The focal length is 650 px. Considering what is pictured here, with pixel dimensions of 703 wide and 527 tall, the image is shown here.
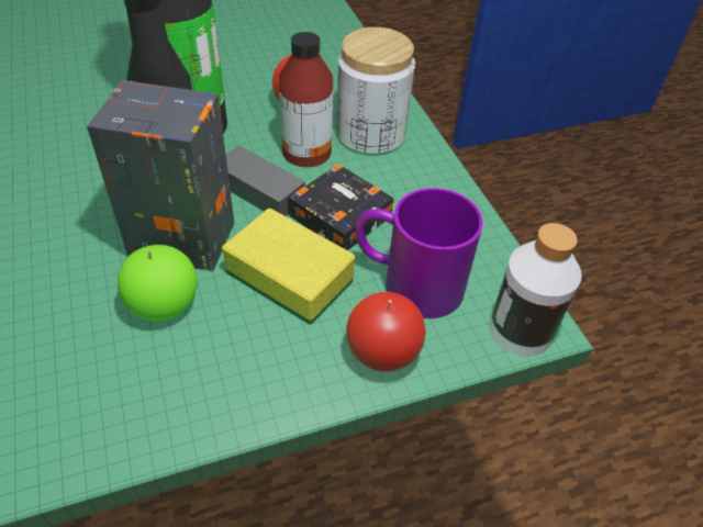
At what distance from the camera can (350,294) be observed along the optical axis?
624 millimetres

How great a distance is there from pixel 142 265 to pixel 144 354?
0.079 m

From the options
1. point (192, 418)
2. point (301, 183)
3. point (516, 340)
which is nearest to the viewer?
point (192, 418)

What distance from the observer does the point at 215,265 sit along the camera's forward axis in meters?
0.640

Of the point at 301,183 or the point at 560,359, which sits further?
the point at 301,183

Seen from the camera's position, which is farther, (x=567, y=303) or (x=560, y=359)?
(x=560, y=359)

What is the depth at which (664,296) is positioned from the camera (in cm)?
155.8

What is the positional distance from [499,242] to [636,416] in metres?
0.855

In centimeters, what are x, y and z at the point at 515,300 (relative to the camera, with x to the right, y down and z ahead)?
(13.7, 3.1, 54.2)

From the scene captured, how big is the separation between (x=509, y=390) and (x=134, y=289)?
0.995 meters

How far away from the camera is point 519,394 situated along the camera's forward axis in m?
1.360

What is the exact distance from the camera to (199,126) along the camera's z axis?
0.533m

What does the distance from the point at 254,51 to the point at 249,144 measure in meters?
0.213

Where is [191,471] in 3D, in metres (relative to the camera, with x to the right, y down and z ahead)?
(-0.125, 0.163, 0.507)

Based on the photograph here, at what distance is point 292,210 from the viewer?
68.1 centimetres

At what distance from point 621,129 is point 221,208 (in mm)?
1727

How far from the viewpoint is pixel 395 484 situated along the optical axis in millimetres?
1218

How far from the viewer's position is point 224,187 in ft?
2.059

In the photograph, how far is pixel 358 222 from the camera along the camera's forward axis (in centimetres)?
59.9

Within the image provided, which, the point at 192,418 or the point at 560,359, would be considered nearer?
the point at 192,418

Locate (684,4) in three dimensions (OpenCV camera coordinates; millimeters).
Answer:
(926, -718, 1800)

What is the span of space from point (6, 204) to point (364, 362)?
42.9cm

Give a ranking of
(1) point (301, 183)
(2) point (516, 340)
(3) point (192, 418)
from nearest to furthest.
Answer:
(3) point (192, 418), (2) point (516, 340), (1) point (301, 183)
